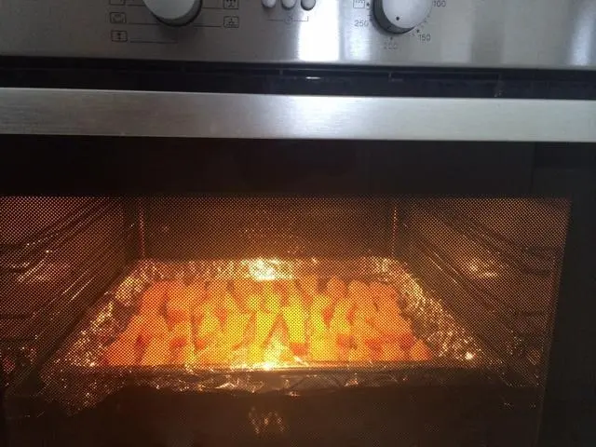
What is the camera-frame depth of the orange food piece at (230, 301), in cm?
63.5
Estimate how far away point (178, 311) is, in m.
0.624
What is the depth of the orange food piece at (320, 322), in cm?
66.1
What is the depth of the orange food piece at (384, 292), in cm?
64.3
